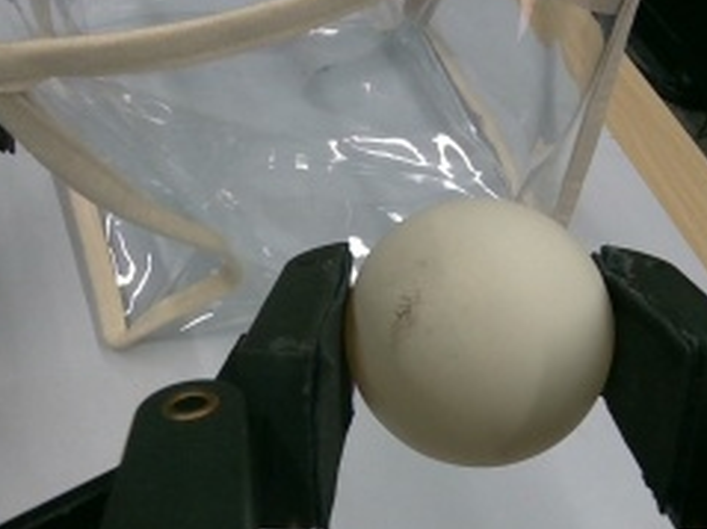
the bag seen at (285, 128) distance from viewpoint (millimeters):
382
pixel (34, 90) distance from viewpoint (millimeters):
152
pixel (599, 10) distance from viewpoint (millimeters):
252
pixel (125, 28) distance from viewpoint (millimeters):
399
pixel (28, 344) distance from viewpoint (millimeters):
290
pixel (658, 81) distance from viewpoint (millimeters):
1458
